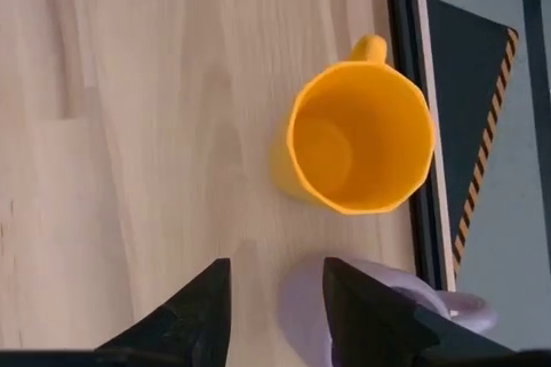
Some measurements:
Input: Which of the image's two halves, right or left, should you print if you want the orange mug located at (361, 136) in the print?
Output: right
Input: A horizontal line sweeps down the photo from the top edge. Which of the orange mug located at (361, 136) or the lavender mug located at (301, 309) does it touch first?
Output: the orange mug
